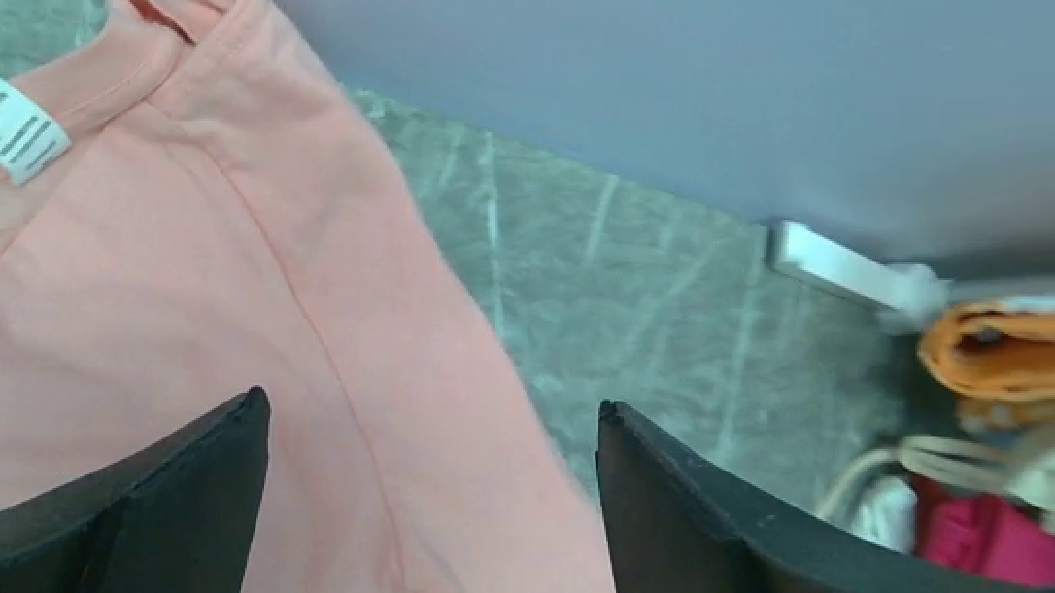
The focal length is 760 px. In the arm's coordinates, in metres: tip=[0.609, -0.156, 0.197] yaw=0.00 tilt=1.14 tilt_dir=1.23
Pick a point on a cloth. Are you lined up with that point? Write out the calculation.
Cloth: pixel (224, 240)
Where the gripper would land if lowered straight down: (172, 422)
Error right in the picture: about 0.015 m
Error up in the picture: about 0.075 m
Picture right, in the arm's axes = (cos(yaw), sin(yaw)) = (cos(0.00), sin(0.00)) = (1.000, 0.000)
Picture up, in the arm's axes = (-sin(yaw), cos(yaw)) = (0.000, 1.000)
Move = error right * picture right + error up * picture up = 0.015 * (1.000, 0.000) + 0.075 * (0.000, 1.000) = (0.015, 0.075) m
New position = tip + move = (0.609, -0.156) + (0.015, 0.075) = (0.624, -0.081) m
Distance to move = sqrt(0.015^2 + 0.075^2) = 0.076 m
Lined up (within 0.02 m)? 0.076 >= 0.02, so no
